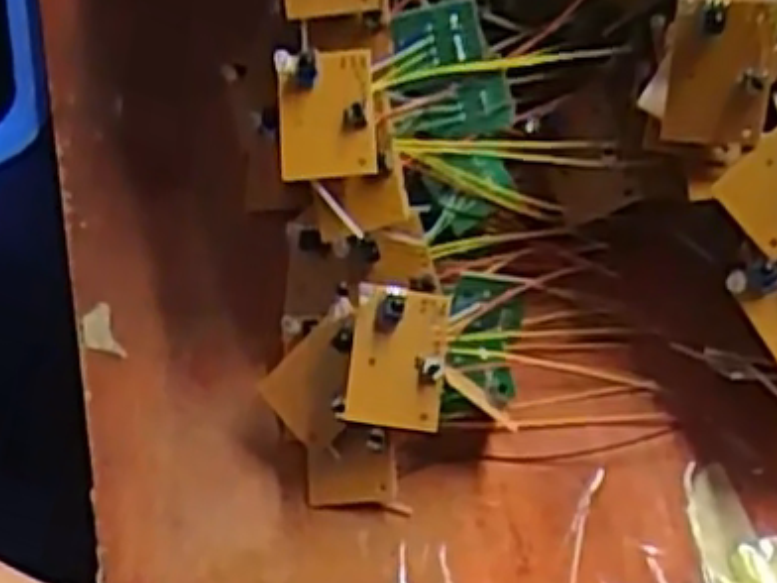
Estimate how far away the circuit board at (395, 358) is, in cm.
39.5
